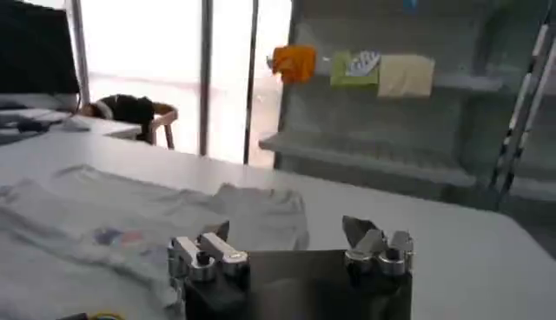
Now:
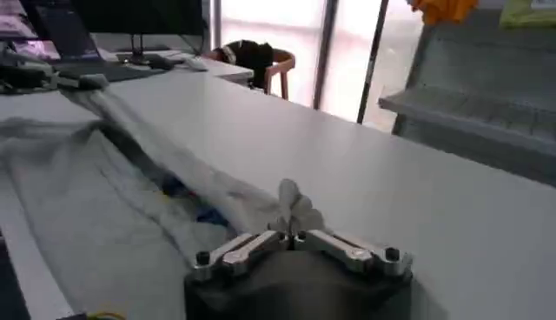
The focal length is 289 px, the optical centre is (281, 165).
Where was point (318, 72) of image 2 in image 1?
[201, 122]
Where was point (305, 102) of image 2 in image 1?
[191, 149]
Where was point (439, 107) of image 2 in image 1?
[304, 145]
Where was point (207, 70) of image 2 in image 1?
[90, 128]
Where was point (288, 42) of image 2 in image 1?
[168, 95]
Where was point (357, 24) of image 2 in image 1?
[231, 80]
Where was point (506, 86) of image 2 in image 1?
[347, 126]
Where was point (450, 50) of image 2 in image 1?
[306, 101]
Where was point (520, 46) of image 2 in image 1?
[349, 98]
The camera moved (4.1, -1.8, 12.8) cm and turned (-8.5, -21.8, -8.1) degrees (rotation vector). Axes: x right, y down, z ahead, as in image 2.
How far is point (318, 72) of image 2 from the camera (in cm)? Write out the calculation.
Match in image 1: (201, 122)
Lens distortion: small
Corrected for the turn = (201, 122) rotated by (8.5, 21.8, 8.1) degrees = (322, 75)
Shift in x = 322 - 318 = 4 px, too small to triangulate
Depth by eye ≈ 197.9 cm
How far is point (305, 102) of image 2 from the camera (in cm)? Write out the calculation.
Match in image 1: (191, 149)
Lens distortion: small
Corrected for the turn = (191, 149) rotated by (8.5, 21.8, 8.1) degrees = (309, 102)
Shift in x = 309 - 305 = 4 px, too small to triangulate
Depth by eye ≈ 218.0 cm
